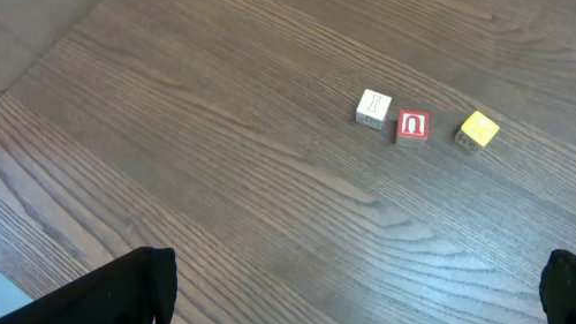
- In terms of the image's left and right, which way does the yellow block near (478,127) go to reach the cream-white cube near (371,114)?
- left
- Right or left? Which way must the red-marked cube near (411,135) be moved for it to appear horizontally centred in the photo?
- left
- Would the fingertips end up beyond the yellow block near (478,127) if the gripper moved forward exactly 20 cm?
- no
